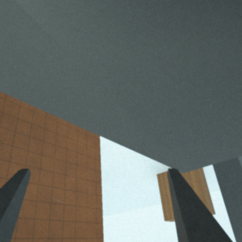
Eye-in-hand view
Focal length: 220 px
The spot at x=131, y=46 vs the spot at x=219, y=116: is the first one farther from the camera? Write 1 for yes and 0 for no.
0
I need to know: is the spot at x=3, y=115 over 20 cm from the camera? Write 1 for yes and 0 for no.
1
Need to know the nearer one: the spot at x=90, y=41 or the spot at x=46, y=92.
spot at x=90, y=41
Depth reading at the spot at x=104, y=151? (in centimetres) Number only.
234.2
